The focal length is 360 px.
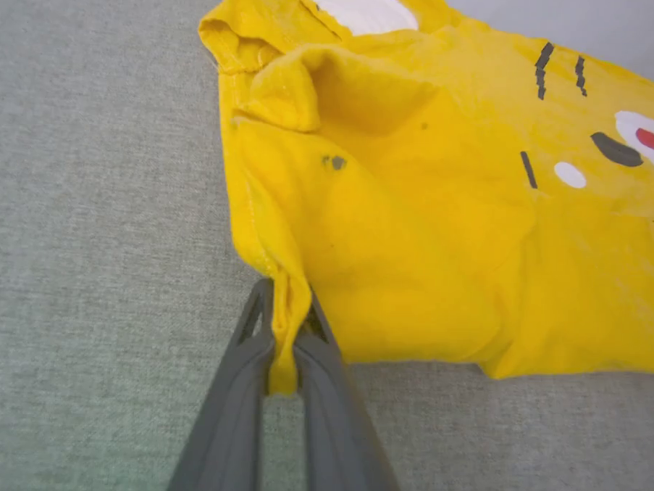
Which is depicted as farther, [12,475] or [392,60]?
[392,60]

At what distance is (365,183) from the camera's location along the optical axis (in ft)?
0.361

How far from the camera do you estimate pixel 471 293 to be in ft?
0.382

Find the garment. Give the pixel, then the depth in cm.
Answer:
(414, 239), 11.2 cm

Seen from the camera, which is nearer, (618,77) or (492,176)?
(492,176)

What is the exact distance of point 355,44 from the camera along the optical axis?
0.200 metres

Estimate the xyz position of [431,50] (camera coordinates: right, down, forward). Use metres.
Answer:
(0.063, -0.118, 0.218)

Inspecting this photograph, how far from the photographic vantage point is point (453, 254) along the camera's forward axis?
13.3 cm

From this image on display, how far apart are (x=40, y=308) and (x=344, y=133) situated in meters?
0.119

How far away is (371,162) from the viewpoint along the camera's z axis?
14.5cm

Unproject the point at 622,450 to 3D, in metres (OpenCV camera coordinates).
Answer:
(0.108, 0.075, 0.137)

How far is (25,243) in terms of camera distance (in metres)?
0.109

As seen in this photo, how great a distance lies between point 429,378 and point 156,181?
122 mm

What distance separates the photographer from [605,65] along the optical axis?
293mm

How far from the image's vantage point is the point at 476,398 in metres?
0.129

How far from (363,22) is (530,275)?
6.87 inches

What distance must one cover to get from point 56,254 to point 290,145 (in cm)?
8.5

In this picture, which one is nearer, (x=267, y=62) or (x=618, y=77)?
(x=267, y=62)
